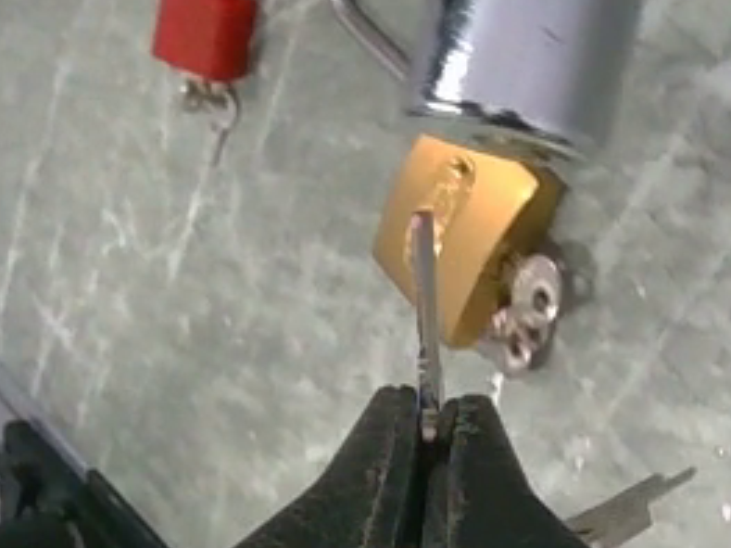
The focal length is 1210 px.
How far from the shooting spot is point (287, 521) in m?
0.10

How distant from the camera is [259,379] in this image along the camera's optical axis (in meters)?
0.46

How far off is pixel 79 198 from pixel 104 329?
0.206 ft

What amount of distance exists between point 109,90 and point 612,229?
299mm

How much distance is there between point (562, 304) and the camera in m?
0.33

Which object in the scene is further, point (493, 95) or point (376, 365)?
point (376, 365)

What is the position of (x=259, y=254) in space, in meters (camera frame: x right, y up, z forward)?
(-0.037, 0.007, 0.450)

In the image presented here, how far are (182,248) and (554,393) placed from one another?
21.4 cm

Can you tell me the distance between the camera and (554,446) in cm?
33.2

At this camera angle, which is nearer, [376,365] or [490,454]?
[490,454]

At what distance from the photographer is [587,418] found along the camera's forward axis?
322mm

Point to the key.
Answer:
[423, 301]

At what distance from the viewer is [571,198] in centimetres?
31.9

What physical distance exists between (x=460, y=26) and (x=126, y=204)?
1.378 feet

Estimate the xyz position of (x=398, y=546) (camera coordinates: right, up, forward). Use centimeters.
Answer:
(0.3, -2.2, 9.6)

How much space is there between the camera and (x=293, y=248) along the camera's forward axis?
433mm

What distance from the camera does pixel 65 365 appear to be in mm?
607
